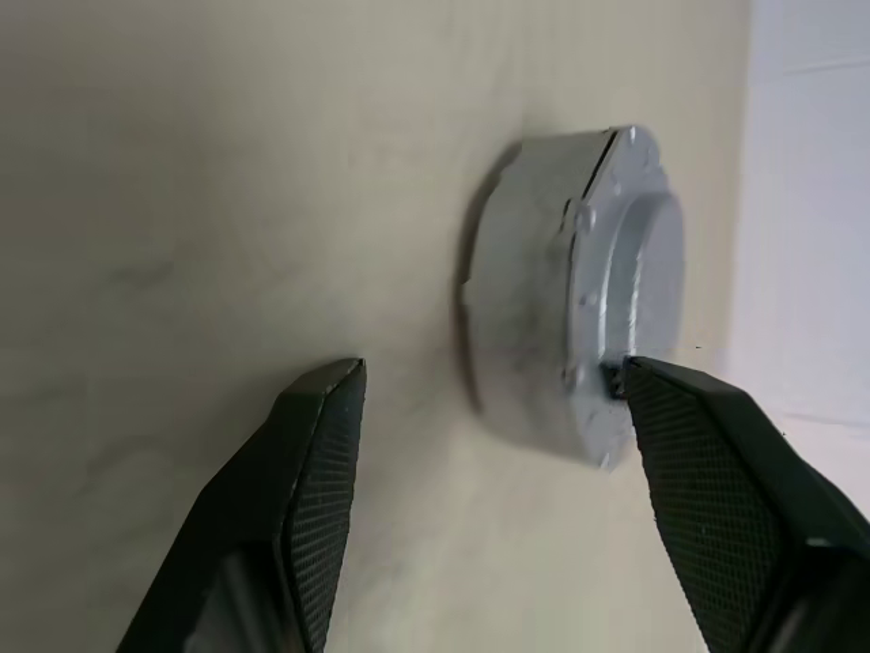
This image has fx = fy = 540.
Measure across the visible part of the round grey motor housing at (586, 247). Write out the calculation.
Actual size ~ 7.8 cm
Edge pixels: (534, 446), (618, 128)
Apparent size = sqrt((618 - 534)**2 + (446 - 128)**2) = 329 px
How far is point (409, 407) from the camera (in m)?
0.12
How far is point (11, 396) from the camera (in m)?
0.06
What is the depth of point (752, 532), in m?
0.06
